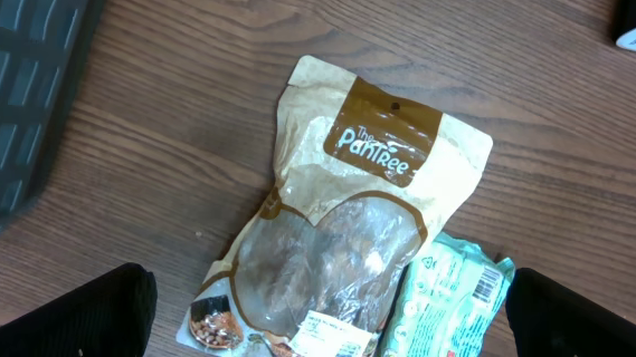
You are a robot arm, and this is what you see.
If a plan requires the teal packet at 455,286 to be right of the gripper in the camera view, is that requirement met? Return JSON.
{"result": "yes"}

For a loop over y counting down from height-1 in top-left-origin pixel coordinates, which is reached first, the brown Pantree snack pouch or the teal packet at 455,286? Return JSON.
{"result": "the teal packet"}

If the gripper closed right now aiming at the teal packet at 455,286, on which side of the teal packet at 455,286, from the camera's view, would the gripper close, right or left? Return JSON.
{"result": "left"}

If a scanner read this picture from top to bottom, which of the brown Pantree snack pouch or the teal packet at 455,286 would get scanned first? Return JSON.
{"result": "the brown Pantree snack pouch"}

